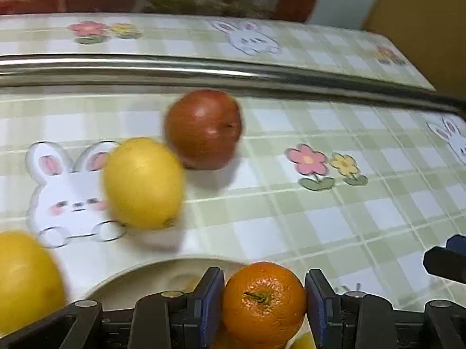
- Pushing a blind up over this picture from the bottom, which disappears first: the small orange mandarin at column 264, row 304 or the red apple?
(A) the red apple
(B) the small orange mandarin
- (B)
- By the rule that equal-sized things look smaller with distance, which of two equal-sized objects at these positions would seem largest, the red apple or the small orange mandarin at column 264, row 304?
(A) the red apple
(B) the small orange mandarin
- (B)
